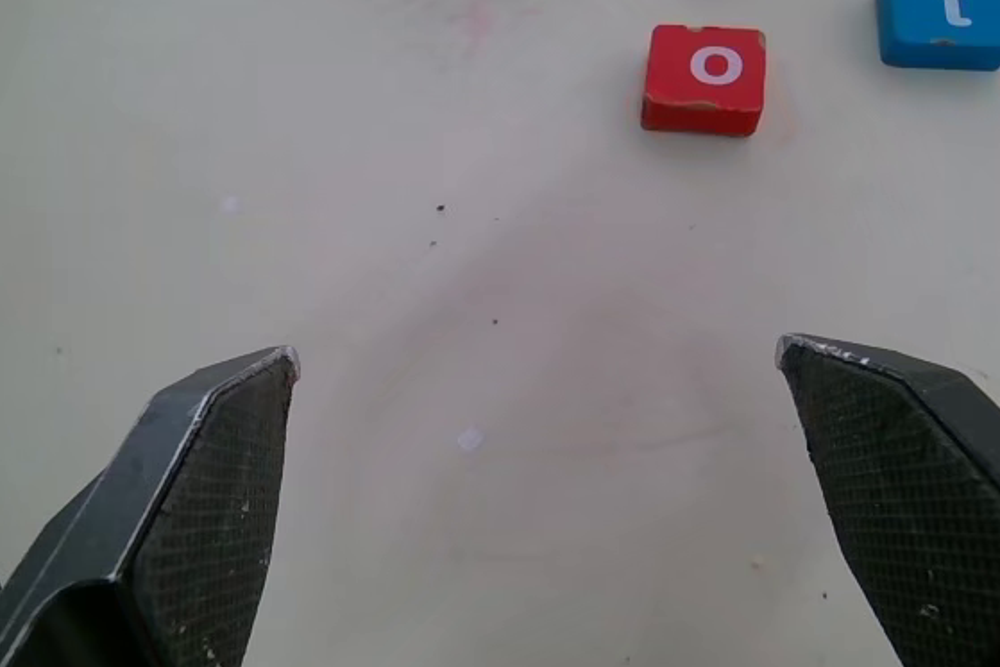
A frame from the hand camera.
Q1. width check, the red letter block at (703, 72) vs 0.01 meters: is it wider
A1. yep

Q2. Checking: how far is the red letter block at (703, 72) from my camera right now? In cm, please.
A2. 18 centimeters

